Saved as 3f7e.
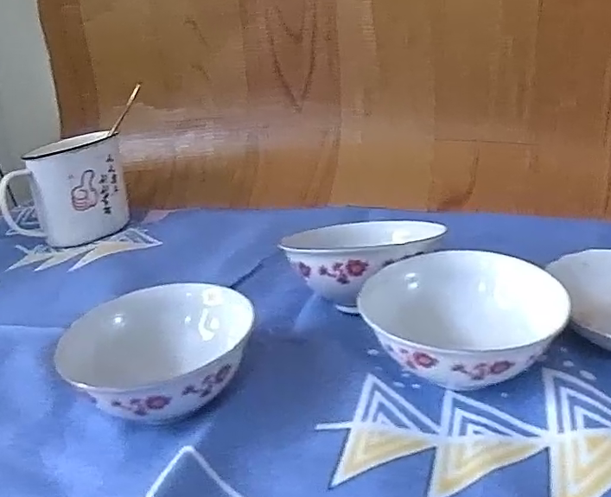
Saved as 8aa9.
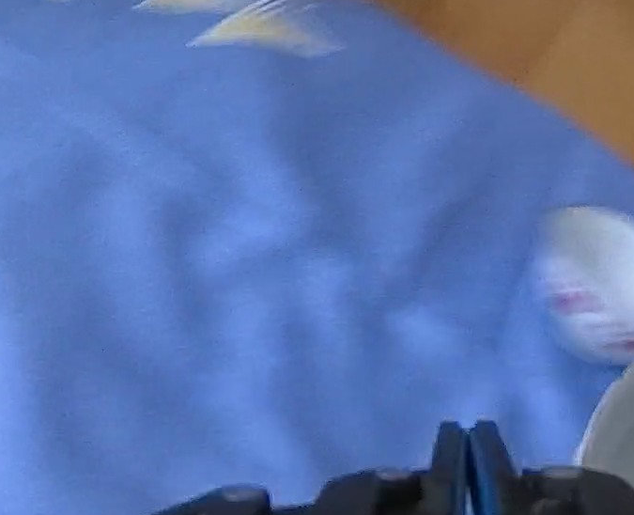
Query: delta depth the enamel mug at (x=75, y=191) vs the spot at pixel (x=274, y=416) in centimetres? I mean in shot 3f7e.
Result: 27.2 cm.
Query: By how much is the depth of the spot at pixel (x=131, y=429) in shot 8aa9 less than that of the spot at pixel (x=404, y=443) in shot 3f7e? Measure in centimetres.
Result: 4.9 cm.
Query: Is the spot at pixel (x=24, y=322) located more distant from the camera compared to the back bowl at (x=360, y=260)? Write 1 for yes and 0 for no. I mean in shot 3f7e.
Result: 1
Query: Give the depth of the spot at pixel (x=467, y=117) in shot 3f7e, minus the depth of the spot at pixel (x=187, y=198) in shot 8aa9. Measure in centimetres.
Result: 29.6 cm.
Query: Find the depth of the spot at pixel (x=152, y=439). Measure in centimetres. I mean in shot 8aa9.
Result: 20.3 cm.
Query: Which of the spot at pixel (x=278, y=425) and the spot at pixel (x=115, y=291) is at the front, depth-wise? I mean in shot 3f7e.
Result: The spot at pixel (x=278, y=425).
